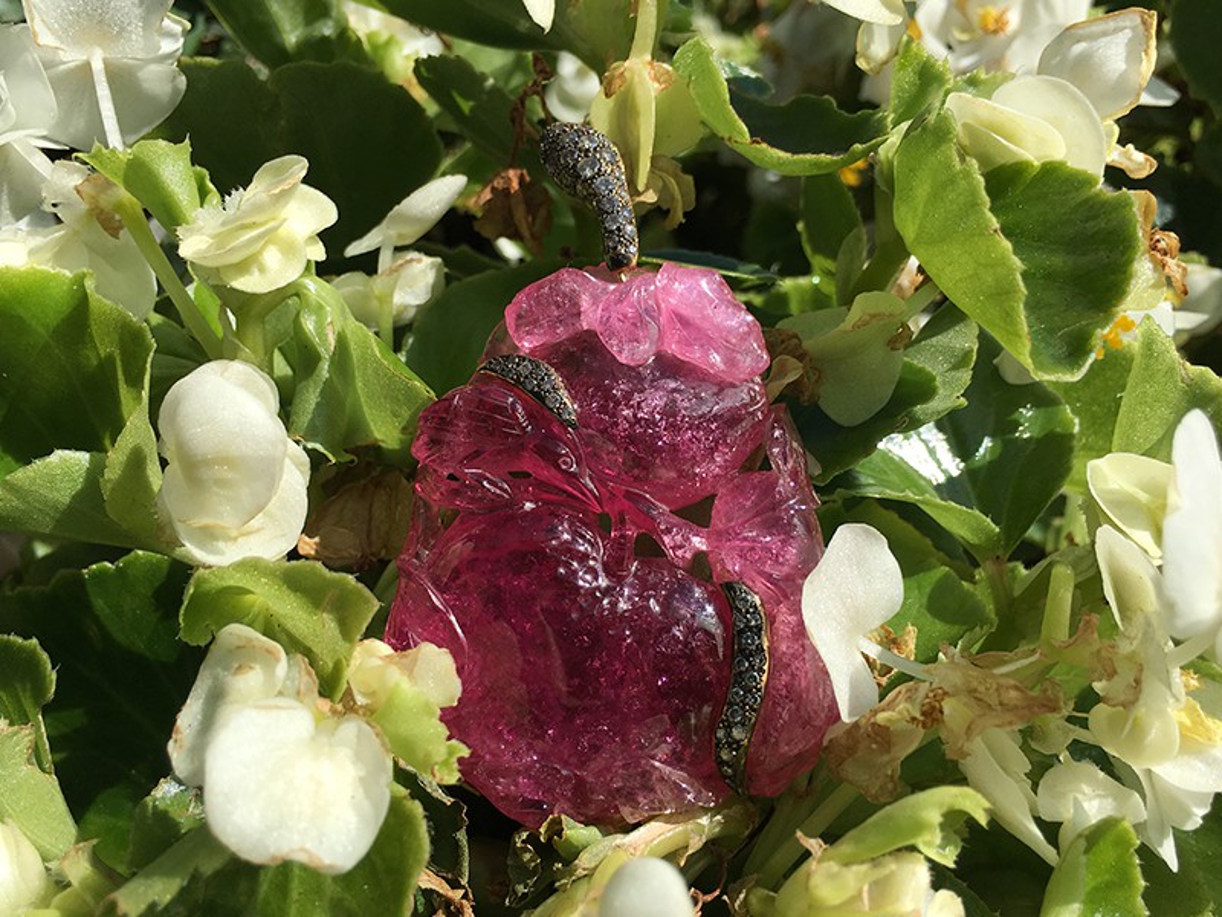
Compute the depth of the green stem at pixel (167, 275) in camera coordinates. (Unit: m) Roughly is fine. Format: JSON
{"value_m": 0.19}
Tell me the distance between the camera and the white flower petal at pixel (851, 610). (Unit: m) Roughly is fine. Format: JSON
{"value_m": 0.17}
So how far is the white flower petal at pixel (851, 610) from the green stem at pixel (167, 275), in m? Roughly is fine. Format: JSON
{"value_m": 0.07}
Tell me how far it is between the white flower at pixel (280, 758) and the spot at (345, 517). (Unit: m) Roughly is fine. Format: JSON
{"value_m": 0.05}
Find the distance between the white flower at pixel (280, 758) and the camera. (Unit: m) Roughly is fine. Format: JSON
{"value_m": 0.15}
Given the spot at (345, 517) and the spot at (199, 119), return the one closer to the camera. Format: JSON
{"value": "spot at (345, 517)"}
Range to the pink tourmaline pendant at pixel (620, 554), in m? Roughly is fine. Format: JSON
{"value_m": 0.18}
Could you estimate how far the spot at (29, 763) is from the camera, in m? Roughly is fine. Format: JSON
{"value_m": 0.18}
